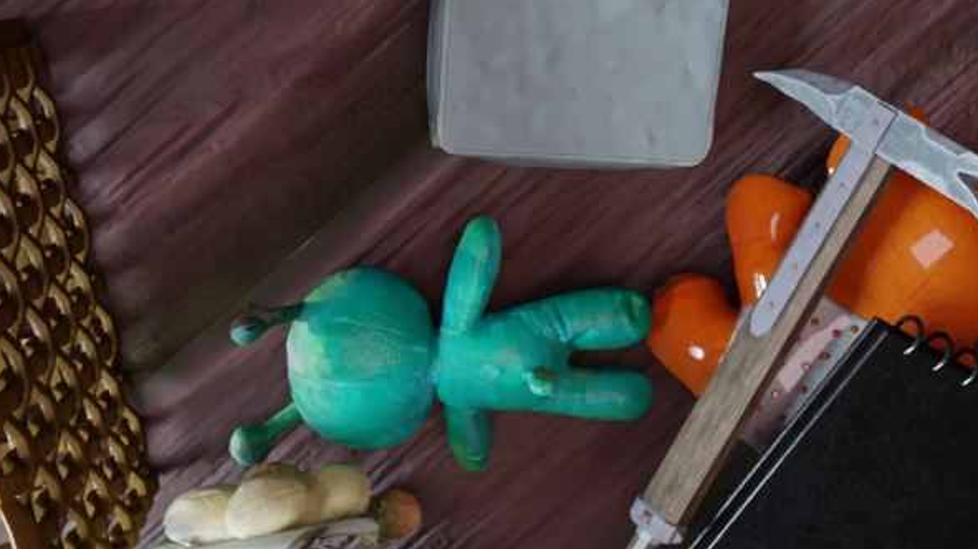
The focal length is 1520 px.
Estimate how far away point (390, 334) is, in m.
0.654
